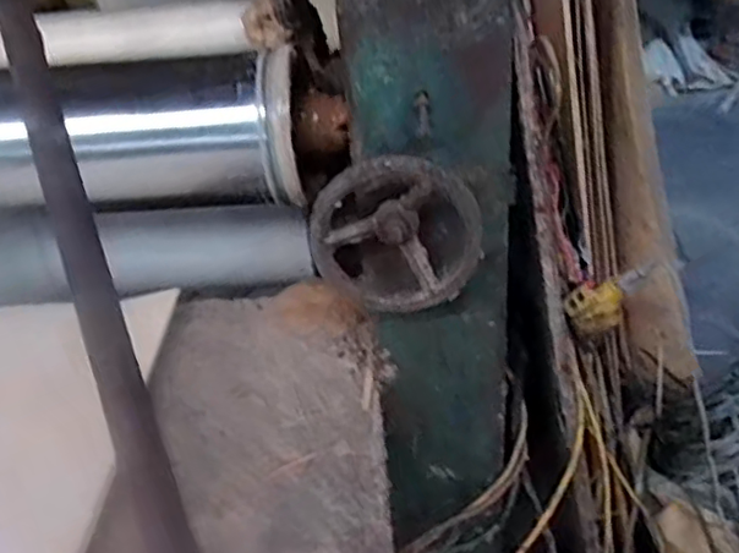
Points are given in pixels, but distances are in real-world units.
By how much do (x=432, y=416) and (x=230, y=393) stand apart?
25.5cm

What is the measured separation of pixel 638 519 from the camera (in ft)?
4.019

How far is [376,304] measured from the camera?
0.727 metres

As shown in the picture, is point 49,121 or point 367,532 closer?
point 49,121

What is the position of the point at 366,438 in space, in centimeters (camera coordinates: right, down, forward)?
(-0.3, 17.9, 78.6)

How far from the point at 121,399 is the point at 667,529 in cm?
106.9

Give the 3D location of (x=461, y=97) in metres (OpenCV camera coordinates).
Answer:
(0.088, -0.170, 0.678)

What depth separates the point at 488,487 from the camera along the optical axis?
37.81 inches

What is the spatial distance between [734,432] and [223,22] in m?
0.964

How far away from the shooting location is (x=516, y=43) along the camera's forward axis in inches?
25.91

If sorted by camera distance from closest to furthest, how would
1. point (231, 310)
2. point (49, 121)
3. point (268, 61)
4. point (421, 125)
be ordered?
point (49, 121), point (421, 125), point (268, 61), point (231, 310)

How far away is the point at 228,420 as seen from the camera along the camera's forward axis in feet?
2.642

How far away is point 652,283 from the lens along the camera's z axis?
1.112 meters

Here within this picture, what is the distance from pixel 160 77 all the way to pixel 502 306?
0.524m

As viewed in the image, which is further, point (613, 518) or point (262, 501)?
point (613, 518)

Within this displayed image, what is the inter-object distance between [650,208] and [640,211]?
1.4 cm

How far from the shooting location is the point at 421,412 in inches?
35.65

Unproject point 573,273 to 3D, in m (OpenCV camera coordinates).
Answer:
(0.241, -0.004, 0.842)

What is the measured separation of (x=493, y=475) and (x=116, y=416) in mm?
662

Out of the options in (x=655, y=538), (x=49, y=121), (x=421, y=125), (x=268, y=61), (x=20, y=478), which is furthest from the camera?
(x=655, y=538)

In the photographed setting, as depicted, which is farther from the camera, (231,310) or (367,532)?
(231,310)

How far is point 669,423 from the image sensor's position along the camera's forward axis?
48.88 inches

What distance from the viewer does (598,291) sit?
0.841 meters
